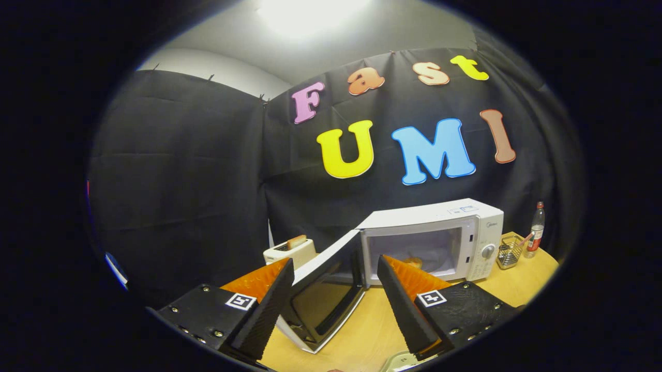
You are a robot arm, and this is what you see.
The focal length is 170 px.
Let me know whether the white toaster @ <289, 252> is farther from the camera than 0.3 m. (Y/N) Y
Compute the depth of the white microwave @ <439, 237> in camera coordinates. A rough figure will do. 52 cm
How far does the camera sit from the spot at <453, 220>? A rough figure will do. 33 cm
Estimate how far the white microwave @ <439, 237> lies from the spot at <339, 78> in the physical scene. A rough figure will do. 114 cm
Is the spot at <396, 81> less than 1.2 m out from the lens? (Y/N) Y
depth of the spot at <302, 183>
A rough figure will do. 94 cm
